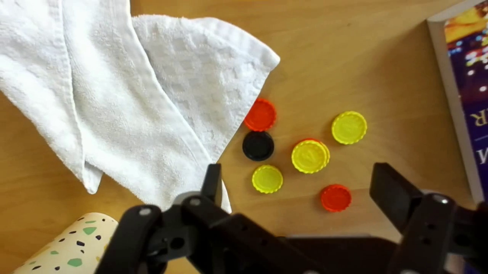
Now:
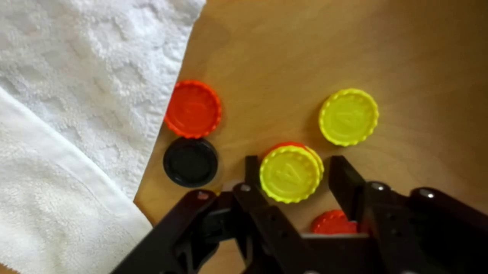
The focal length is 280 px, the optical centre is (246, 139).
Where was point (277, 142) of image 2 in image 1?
[305, 137]
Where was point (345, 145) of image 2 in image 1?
[346, 144]
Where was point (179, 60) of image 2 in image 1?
[259, 88]
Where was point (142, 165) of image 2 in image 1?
[225, 143]
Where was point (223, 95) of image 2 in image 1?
[277, 108]
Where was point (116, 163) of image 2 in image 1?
[210, 141]
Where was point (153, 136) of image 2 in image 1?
[236, 127]
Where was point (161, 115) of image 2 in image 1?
[243, 116]
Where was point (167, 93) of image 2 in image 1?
[250, 105]
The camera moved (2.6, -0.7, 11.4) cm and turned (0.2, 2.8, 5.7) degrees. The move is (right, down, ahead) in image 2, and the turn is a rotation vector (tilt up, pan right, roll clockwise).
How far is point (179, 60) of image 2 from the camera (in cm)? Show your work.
Match in image 1: (259, 88)
Lens distortion: small
With the camera's turn undone = (259, 88) rotated by (-0.2, -2.8, -5.7) degrees = (240, 89)
Shift in x = 240 - 179 = 61 px
Pixels from centre = 240 - 246 = -6 px
Depth = (focal length · move right - pixels from centre · move ahead) / shift = (280 · 2.6 - (-6) · 11.4) / 61 = (728 - (-68.4)) / 61 = 796.4 / 61 = 13.1 cm
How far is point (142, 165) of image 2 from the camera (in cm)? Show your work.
Match in image 1: (225, 143)
Lens distortion: small
With the camera's turn undone = (225, 143) rotated by (-0.2, -2.8, -5.7) degrees = (212, 147)
Shift in x = 212 - 142 = 70 px
Pixels from centre = 212 - 246 = -34 px
Depth = (focal length · move right - pixels from centre · move ahead) / shift = (280 · 2.6 - (-34) · 11.4) / 70 = (728 - (-387.6)) / 70 = 1115.6 / 70 = 15.9 cm
